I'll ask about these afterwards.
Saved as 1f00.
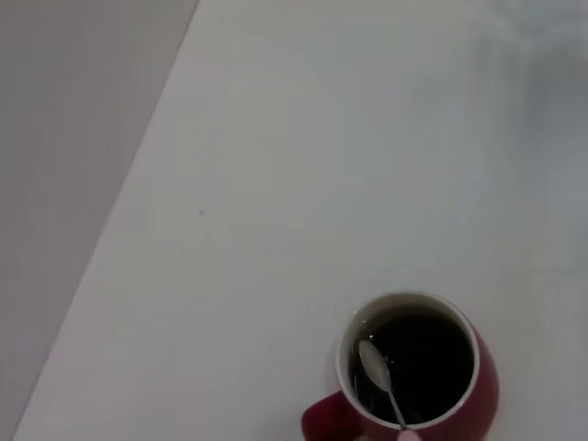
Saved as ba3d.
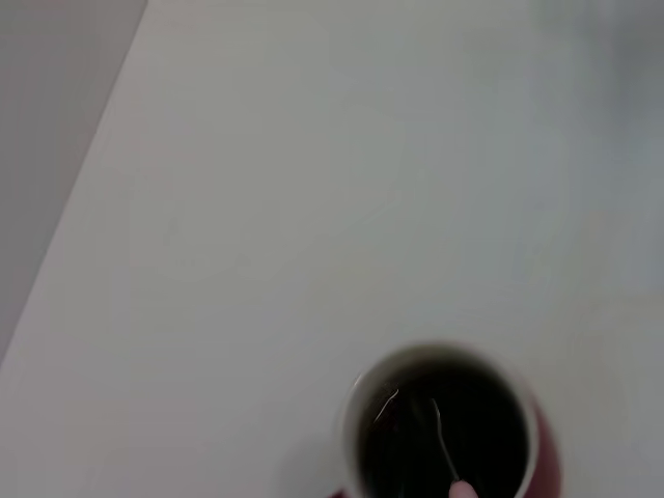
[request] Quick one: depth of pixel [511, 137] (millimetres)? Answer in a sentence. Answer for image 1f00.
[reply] Relative to the camera, pixel [511, 137] sits at a depth of 473 millimeters.
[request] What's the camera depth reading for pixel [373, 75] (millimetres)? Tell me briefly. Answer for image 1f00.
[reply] The camera's distance to pixel [373, 75] comes out to 562 millimeters.
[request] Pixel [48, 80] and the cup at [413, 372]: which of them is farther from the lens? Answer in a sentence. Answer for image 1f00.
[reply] Out of pixel [48, 80] and the cup at [413, 372], the one further from the camera is pixel [48, 80].
